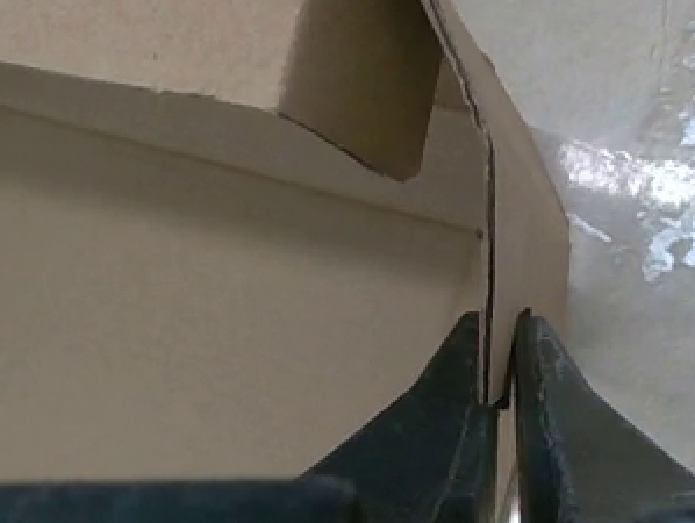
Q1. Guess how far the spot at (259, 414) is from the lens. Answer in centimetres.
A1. 24.7 cm

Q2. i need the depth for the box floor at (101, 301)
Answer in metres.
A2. 0.262 m

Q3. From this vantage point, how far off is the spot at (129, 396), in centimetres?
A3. 25.8 cm

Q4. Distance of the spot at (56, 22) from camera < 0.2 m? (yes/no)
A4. yes

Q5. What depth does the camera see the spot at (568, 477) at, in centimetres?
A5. 7.9 cm

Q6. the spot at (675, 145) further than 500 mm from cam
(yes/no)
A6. no

